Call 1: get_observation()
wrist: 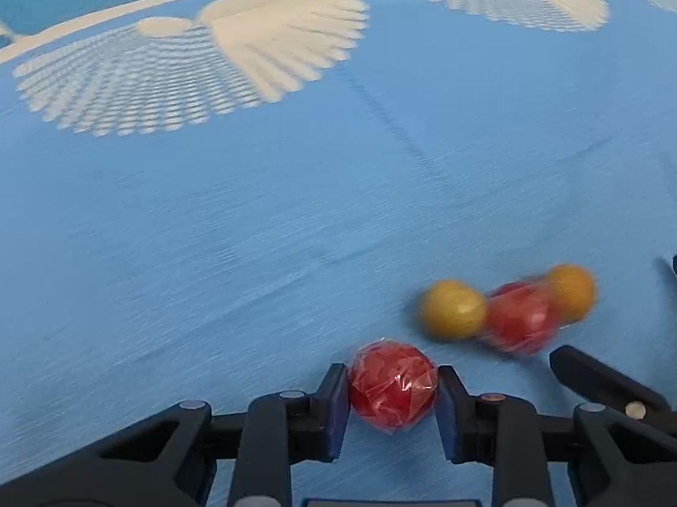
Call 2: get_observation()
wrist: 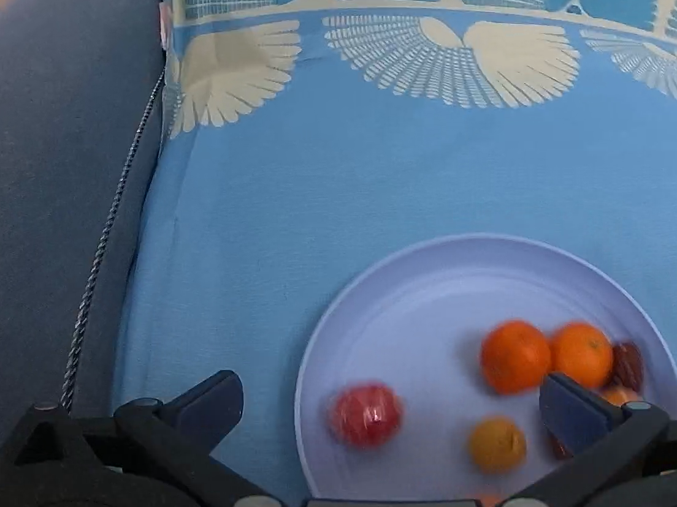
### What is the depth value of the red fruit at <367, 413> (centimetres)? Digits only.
18.8

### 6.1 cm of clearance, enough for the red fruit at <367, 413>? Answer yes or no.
Yes

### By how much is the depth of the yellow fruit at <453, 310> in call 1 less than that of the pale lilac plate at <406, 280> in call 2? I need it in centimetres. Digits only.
7.6

